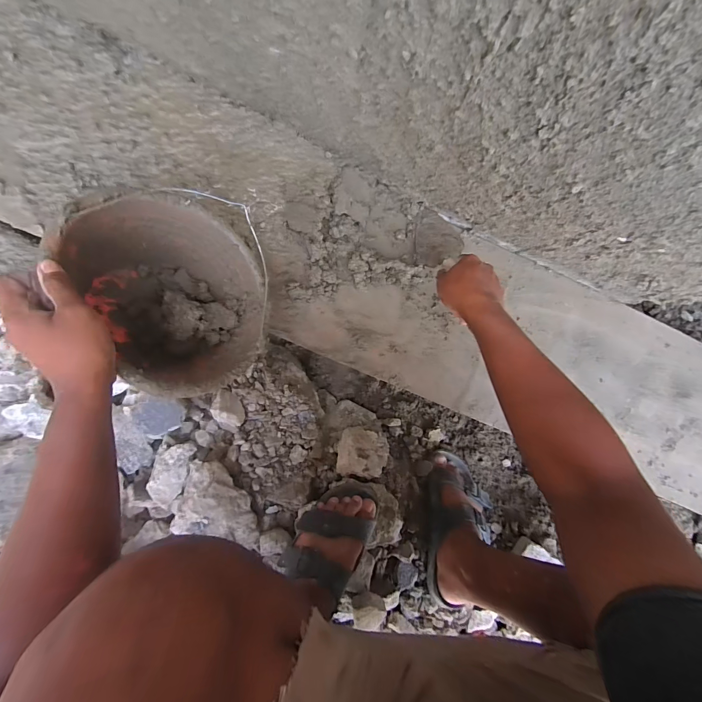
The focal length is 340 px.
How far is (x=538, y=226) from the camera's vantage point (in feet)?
1.73

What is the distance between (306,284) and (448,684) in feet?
1.79

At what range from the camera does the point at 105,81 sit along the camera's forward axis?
0.53 m

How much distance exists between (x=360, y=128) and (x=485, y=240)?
12.74 inches

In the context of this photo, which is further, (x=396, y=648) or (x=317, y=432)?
(x=317, y=432)

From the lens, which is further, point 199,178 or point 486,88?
point 199,178

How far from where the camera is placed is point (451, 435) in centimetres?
71.8

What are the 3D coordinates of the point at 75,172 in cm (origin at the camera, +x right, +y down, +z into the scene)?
(-43.8, -28.3, 54.8)

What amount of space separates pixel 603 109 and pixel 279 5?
31.3cm

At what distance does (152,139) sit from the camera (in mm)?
548

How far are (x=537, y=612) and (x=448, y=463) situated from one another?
0.875 ft

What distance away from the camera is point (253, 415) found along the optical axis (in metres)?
0.56

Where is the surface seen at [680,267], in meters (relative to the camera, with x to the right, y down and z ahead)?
(0.446, -0.113, 0.467)

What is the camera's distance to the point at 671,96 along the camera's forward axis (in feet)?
0.85

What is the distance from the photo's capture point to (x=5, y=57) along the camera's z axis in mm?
528

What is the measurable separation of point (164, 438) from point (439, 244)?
58.2 cm

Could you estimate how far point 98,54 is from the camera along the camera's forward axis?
20.63 inches

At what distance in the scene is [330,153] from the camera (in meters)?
0.59

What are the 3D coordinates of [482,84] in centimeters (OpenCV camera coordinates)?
(12.2, -24.6, 31.8)

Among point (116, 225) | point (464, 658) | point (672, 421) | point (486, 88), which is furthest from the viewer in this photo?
point (672, 421)

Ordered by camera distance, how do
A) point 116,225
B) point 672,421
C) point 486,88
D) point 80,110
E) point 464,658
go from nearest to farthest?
point 486,88 < point 464,658 < point 116,225 < point 80,110 < point 672,421

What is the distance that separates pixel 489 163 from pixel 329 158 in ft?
0.94

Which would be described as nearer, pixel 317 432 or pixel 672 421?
pixel 317 432
